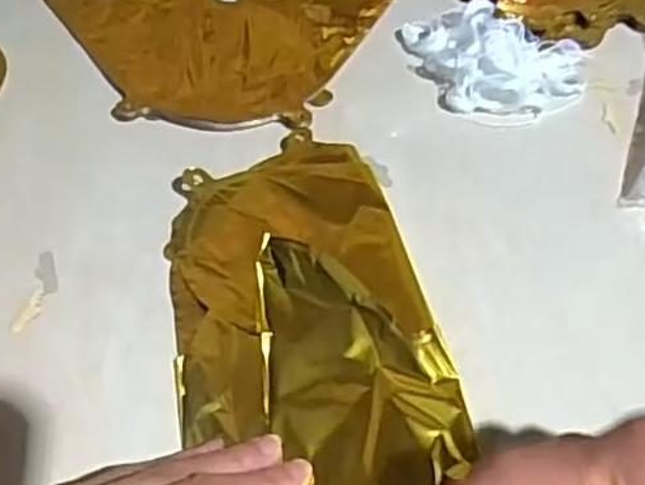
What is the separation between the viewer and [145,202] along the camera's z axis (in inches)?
17.25

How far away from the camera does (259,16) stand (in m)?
0.55

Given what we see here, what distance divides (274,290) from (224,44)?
0.21 m

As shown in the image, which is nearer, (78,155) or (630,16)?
(78,155)

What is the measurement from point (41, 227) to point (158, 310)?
0.09 m

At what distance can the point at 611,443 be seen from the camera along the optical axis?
0.27 meters

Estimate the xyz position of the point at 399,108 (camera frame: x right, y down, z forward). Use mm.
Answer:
(50, -87, 501)

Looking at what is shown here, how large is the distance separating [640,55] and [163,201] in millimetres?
353

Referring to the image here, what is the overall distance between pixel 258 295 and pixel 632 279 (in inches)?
8.05

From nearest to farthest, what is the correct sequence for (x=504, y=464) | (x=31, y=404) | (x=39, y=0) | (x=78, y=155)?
(x=504, y=464), (x=31, y=404), (x=78, y=155), (x=39, y=0)

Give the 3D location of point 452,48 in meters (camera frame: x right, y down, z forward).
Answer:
(0.088, -0.131, 0.523)

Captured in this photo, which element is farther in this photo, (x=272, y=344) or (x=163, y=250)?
(x=163, y=250)

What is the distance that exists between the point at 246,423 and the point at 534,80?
30.4cm

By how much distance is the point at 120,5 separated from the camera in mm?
547

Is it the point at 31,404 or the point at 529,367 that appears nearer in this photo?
the point at 31,404

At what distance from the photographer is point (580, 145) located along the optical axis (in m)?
0.49

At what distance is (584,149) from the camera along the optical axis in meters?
0.49

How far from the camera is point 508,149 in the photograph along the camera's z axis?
485 mm

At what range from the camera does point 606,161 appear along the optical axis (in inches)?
19.16

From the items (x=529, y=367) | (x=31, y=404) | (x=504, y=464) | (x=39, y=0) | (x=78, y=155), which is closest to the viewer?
(x=504, y=464)

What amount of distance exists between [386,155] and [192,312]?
0.525 feet

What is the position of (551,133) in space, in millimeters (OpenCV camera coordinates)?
(146, -69, 496)

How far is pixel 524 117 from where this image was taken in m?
0.50
